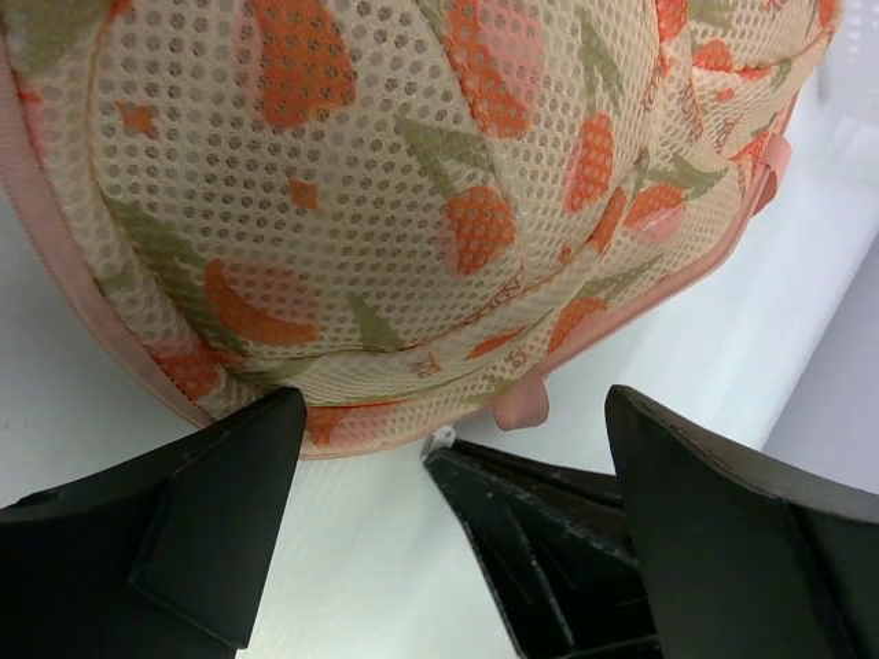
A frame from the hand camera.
end effector advance needed to reach the bag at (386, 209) - 0.7 cm
the bag offset left or right of the fingertips - Left 1.3 cm
